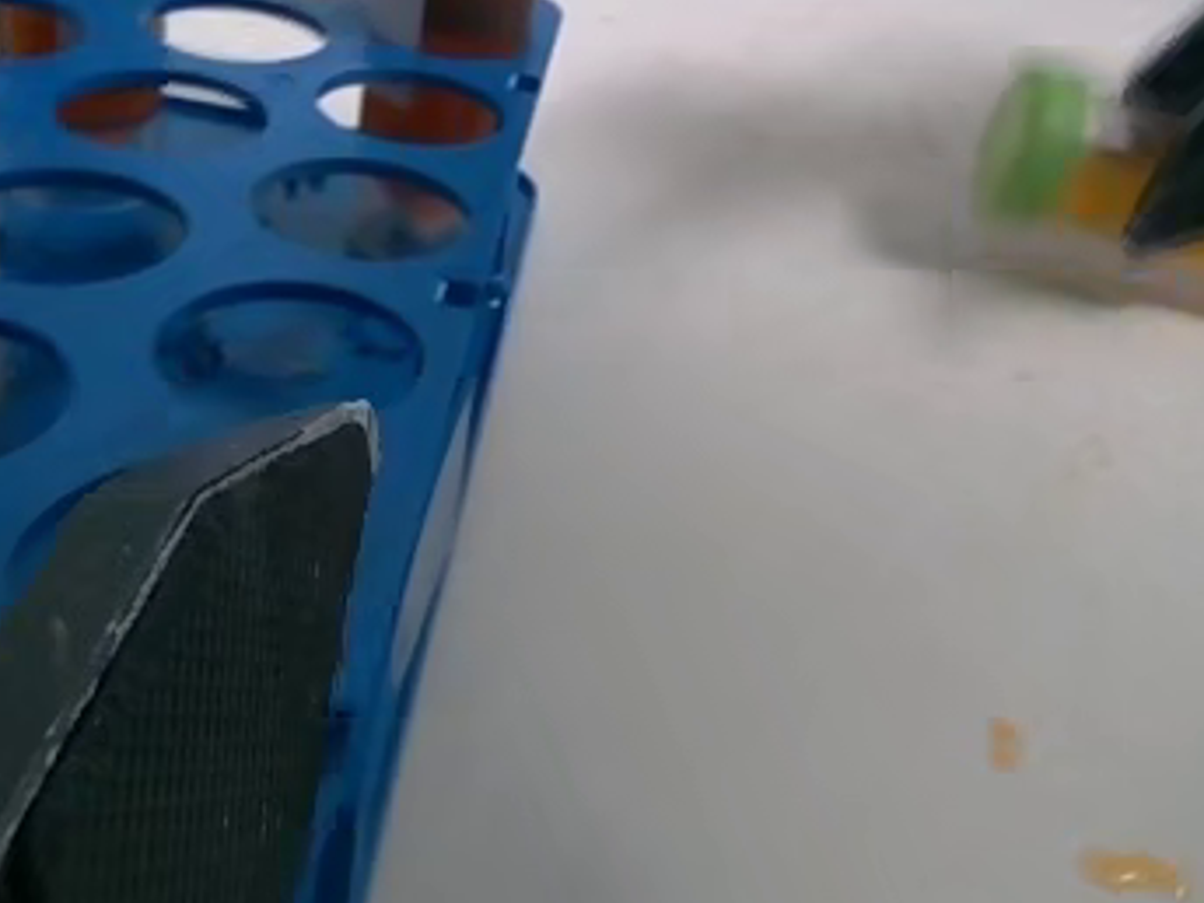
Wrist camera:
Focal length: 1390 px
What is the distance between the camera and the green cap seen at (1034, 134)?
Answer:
About 11.9 in from the camera.
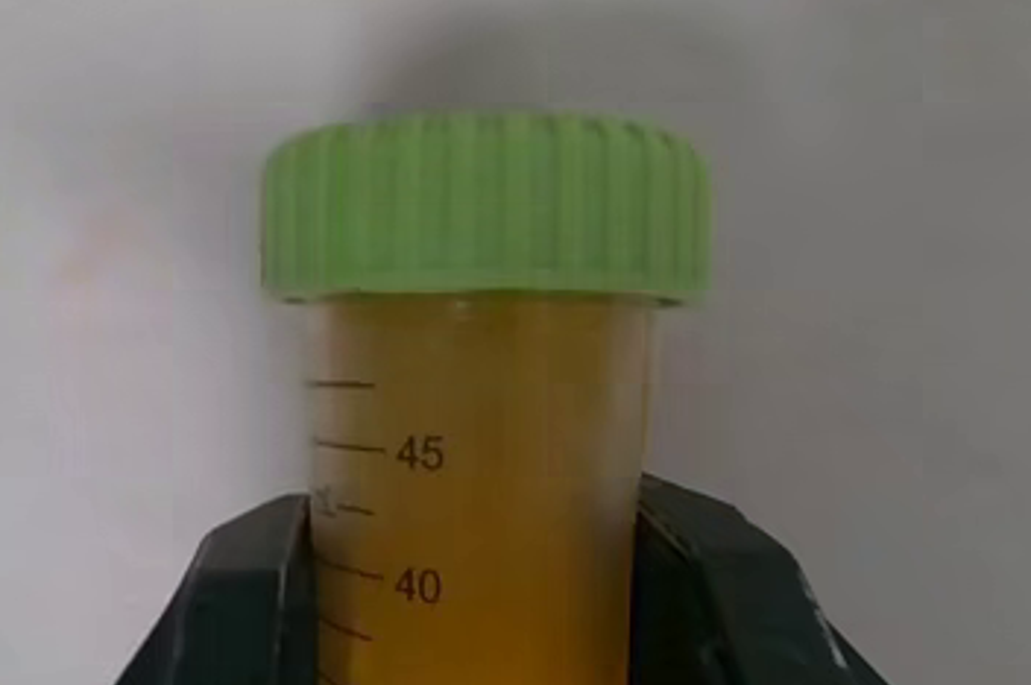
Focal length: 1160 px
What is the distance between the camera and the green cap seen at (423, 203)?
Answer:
About 3.1 in from the camera.
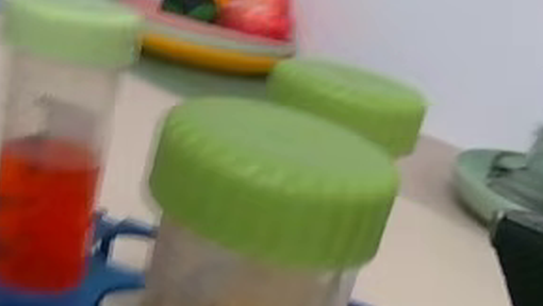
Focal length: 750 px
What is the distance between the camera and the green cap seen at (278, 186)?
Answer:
About 3.8 in from the camera.
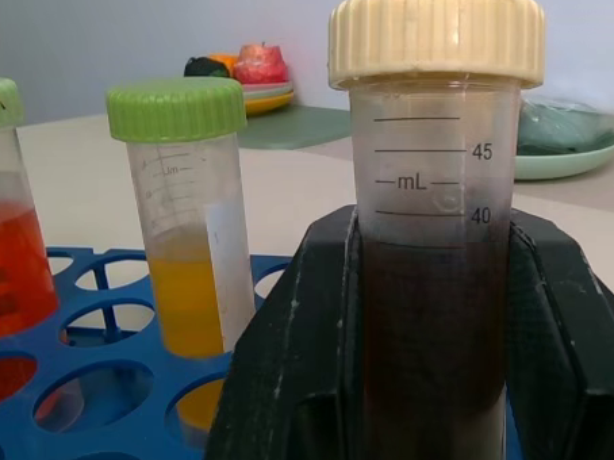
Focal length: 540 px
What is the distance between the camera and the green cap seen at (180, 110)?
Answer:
About 4.9 in from the camera.
